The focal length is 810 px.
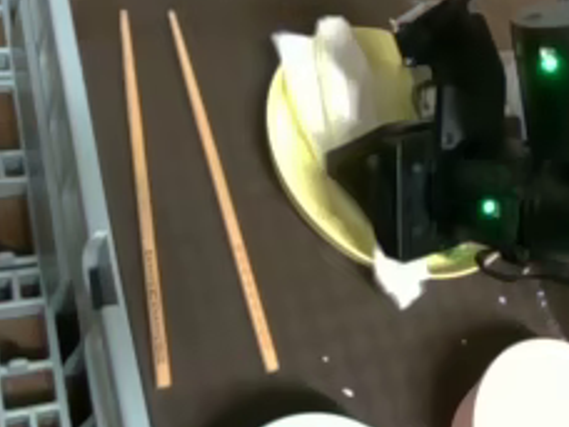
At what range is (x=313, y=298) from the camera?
47.0 cm

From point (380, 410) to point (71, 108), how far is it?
234mm

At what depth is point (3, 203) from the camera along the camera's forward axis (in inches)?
16.52

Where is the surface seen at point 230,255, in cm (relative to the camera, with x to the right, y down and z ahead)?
(-3.0, 2.3, 46.1)

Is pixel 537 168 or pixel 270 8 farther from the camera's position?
pixel 270 8

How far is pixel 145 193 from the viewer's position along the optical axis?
454 millimetres

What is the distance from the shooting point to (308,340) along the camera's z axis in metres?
0.457

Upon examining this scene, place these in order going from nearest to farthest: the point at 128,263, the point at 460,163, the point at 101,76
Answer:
the point at 460,163, the point at 128,263, the point at 101,76

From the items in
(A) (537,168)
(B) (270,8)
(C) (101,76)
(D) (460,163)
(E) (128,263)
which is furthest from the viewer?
(B) (270,8)

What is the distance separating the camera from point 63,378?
38.6 cm

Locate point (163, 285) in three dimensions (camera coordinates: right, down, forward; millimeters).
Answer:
(-65, 38, 439)

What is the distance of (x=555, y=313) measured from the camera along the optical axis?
53.0 cm

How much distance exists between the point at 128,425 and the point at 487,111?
0.232 metres

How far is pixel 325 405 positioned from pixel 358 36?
247 mm

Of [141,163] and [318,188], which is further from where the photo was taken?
[318,188]

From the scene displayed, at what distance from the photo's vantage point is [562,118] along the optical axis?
1.083 feet

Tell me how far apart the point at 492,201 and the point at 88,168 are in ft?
0.614

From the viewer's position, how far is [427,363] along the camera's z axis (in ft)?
1.571

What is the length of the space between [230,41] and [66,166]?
197mm

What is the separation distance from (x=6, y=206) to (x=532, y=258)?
10.36 inches

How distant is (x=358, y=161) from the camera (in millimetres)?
462

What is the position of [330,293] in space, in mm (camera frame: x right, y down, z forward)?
(26, 45, 475)
